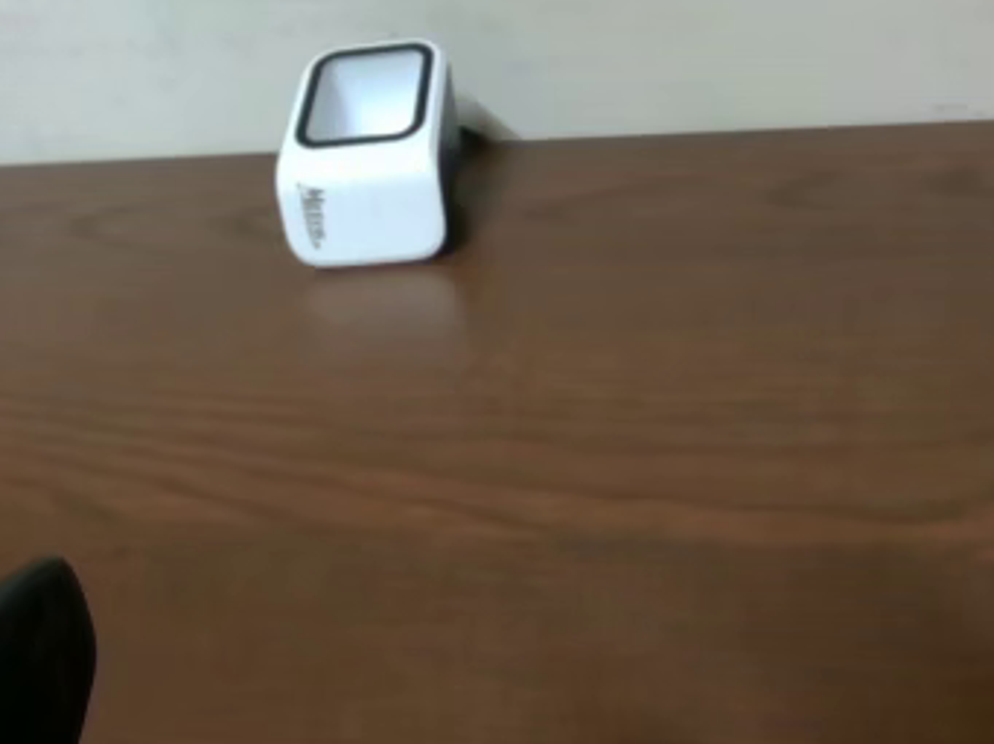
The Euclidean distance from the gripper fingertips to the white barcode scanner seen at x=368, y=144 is 42.2 cm.
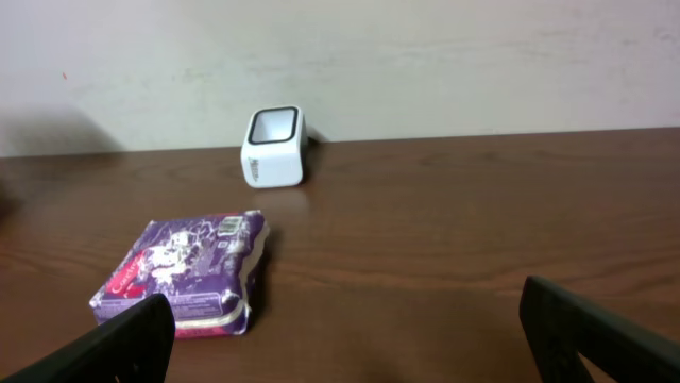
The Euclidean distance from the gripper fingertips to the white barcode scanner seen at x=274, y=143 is 42.2 cm.
